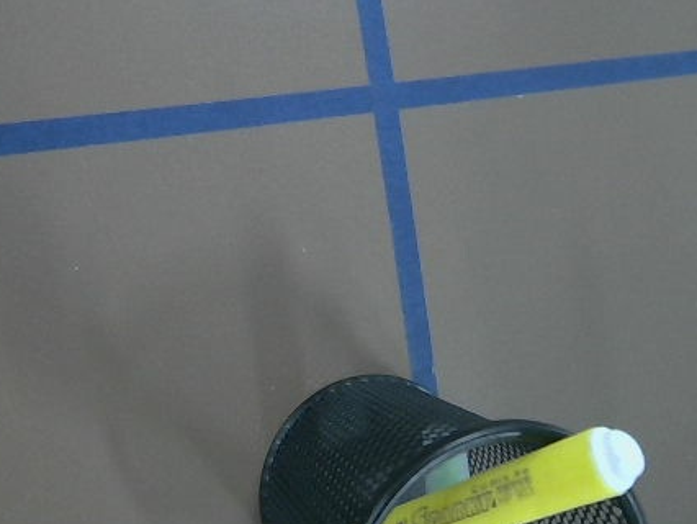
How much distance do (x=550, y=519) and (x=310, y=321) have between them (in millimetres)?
104

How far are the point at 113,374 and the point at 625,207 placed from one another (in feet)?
0.705

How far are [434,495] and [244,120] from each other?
0.460 feet

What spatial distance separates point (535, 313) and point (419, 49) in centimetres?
11.3

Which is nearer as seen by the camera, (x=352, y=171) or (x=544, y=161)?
(x=352, y=171)

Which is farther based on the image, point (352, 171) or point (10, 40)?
point (352, 171)

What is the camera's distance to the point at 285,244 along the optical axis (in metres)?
0.273

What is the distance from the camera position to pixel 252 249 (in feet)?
0.881

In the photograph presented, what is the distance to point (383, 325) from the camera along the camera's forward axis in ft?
0.939

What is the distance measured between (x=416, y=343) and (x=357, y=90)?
9.7 cm

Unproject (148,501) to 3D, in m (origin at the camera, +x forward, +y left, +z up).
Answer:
(0.259, 0.069, -0.082)

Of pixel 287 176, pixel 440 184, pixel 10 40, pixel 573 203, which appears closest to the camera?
pixel 10 40

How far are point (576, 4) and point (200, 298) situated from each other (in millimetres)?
192

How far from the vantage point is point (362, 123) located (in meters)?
0.281

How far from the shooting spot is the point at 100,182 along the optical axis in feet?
0.823

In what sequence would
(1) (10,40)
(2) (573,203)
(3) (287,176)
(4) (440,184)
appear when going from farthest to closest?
1. (2) (573,203)
2. (4) (440,184)
3. (3) (287,176)
4. (1) (10,40)

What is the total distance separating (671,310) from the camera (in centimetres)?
33.1

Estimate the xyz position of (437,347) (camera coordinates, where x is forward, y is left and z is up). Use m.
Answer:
(0.294, -0.034, -0.033)

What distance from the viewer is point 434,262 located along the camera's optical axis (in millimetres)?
293

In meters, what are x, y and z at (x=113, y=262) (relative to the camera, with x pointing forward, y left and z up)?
(0.253, 0.079, 0.000)

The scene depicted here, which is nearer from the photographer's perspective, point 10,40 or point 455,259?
point 10,40

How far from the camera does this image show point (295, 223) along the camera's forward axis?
274 millimetres

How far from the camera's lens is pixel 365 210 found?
11.13 inches
